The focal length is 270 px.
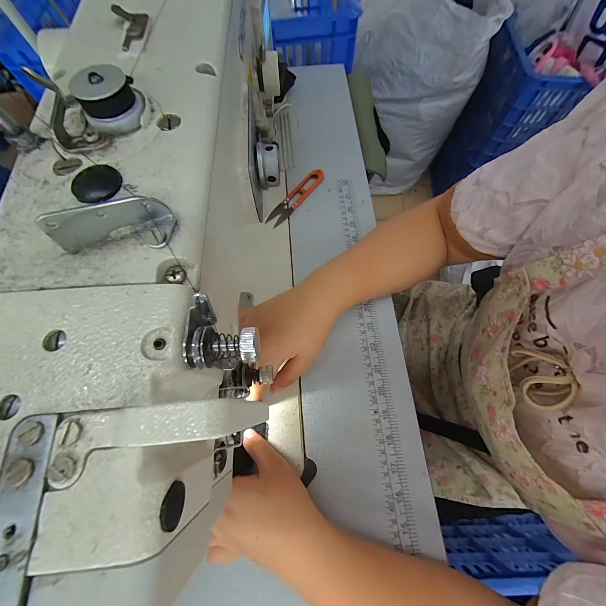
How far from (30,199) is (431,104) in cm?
124.4

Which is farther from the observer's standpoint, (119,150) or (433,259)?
(433,259)

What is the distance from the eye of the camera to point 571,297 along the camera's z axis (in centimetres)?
20.7

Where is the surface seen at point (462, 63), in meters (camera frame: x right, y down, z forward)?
(0.501, -0.751, 0.843)

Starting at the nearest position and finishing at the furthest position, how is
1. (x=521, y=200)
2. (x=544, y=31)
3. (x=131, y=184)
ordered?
(x=131, y=184) → (x=521, y=200) → (x=544, y=31)

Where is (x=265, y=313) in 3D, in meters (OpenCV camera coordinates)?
(-0.039, 0.011, 0.278)

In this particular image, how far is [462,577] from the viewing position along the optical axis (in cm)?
22.9

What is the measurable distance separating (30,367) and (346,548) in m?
0.24

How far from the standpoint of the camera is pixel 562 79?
0.76 metres

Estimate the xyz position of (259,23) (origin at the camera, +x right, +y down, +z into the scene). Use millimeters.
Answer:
(-47, -302, 291)

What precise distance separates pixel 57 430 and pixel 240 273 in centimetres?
28.1

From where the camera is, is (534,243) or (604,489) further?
(534,243)

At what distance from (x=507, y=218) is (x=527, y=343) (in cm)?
11.7

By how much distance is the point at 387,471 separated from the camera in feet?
0.91

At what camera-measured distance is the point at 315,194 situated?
0.40 metres

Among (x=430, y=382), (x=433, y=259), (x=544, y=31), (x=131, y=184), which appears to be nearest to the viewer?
(x=131, y=184)

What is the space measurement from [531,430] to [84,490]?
31.8 centimetres

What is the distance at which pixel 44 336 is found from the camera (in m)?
0.10

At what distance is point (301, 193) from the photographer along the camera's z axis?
40.3cm

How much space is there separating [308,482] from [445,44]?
1.23m

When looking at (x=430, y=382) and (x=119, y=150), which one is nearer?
(x=119, y=150)

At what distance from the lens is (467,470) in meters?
0.43

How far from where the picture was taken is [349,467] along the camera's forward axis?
0.921 ft
